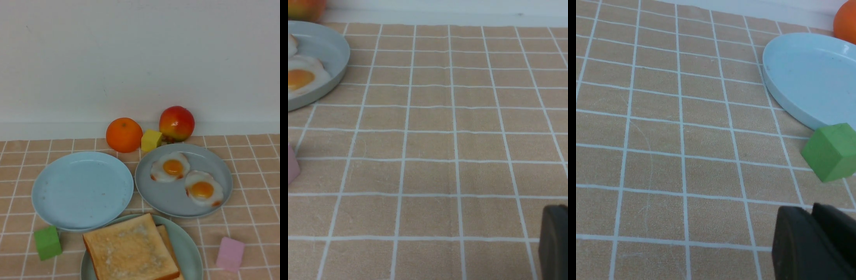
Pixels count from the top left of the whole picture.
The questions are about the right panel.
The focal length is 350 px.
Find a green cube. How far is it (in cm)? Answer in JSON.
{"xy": [836, 151], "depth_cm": 27.9}
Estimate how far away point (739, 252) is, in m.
0.239
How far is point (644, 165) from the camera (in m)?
0.274
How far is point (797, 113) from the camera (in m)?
0.342
